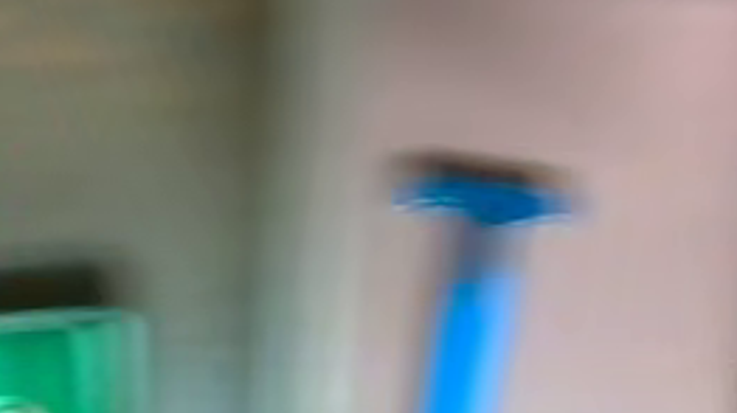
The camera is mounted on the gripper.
- pixel (398, 32) to pixel (594, 344) straight line (cm): 9.9
- distance from camera to pixel (142, 346) (cm): 23.8
- nearer item, pixel (119, 358) vs pixel (594, 344): pixel (119, 358)
- pixel (398, 32) depth estimate (cm): 24.5
- pixel (589, 77) camera range (cm): 25.2
- pixel (555, 136) distance from pixel (142, 346) (cm): 12.2
